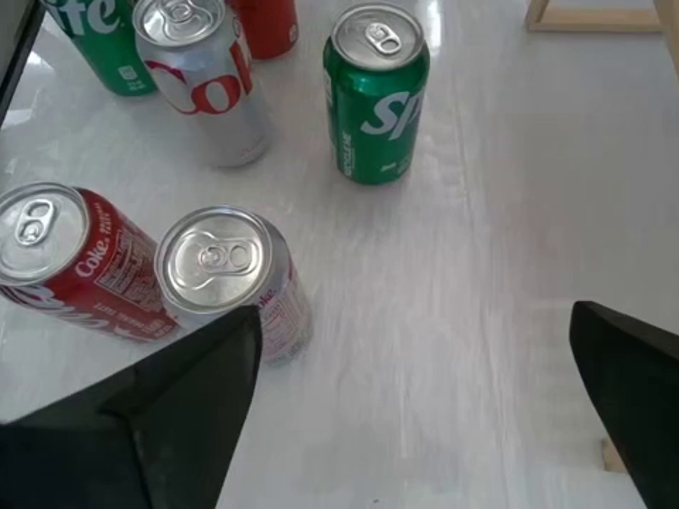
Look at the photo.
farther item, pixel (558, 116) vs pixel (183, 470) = pixel (558, 116)
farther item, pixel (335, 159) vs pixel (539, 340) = pixel (335, 159)
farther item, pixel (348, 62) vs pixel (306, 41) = pixel (306, 41)
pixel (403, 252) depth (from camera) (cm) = 34
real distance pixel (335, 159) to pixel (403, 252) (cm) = 9
